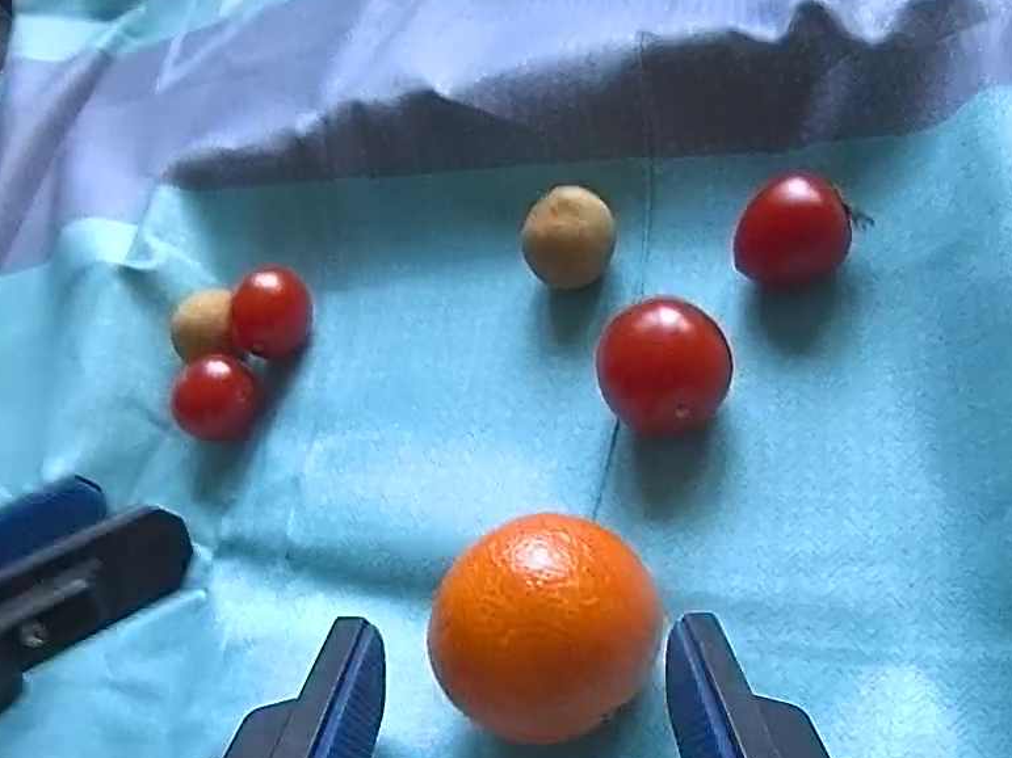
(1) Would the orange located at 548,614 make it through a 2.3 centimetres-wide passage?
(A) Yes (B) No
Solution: (B) No
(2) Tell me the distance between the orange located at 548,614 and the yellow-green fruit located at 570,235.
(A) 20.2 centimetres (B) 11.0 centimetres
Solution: (B) 11.0 centimetres
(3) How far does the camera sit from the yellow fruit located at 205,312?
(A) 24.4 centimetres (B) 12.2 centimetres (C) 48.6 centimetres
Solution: (A) 24.4 centimetres
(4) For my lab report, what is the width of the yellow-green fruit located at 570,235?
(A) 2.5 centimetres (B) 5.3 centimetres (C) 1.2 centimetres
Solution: (A) 2.5 centimetres
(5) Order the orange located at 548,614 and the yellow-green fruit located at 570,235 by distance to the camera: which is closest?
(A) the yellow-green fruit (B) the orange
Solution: (B) the orange
